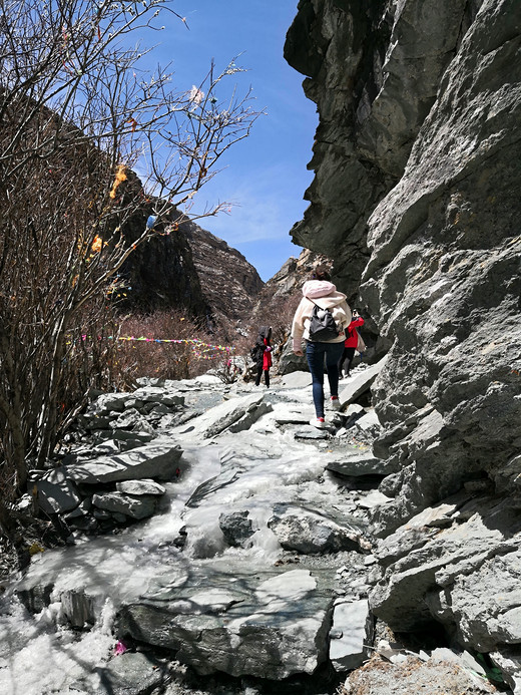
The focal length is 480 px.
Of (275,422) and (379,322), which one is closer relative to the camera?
(379,322)

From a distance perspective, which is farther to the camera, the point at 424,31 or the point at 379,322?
the point at 424,31

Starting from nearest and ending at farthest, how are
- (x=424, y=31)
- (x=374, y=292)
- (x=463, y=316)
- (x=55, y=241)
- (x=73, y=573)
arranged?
(x=463, y=316), (x=374, y=292), (x=73, y=573), (x=55, y=241), (x=424, y=31)

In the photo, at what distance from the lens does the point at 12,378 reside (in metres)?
3.92

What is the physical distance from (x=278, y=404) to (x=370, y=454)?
2.66 metres

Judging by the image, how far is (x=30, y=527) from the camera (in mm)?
3977

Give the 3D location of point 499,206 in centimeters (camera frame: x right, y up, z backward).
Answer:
(98, 58, -198)

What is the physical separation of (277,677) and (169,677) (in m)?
0.64

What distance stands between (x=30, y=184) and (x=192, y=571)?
320cm

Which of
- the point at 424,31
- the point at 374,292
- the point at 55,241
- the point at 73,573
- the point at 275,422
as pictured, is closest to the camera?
the point at 374,292

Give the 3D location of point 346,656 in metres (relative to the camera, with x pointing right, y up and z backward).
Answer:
(0.38, -1.36, -2.14)

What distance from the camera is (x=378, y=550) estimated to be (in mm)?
2314

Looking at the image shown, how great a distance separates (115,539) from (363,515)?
197cm

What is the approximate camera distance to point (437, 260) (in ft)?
7.32

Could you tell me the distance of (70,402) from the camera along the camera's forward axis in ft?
19.7

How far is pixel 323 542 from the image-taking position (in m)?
3.11

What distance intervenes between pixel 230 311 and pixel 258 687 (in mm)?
54033

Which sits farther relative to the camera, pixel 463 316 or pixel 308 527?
pixel 308 527

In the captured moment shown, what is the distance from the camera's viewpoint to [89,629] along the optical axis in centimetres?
300

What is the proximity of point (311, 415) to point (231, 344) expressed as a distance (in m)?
12.8

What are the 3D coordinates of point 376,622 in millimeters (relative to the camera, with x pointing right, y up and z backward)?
(562, -1333, -2350)

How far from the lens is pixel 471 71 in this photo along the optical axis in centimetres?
212

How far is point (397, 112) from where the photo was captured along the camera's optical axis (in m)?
10.2
